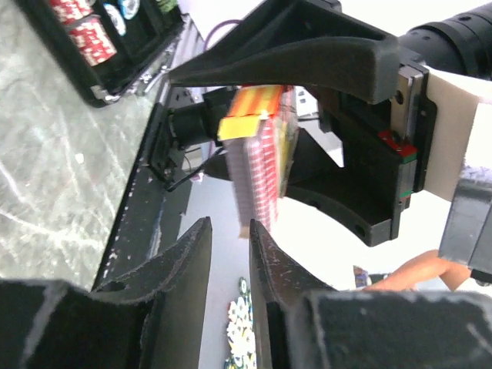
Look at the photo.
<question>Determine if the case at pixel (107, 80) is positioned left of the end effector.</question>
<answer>Yes</answer>
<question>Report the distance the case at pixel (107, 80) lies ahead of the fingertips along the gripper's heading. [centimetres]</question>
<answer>25.4 cm</answer>
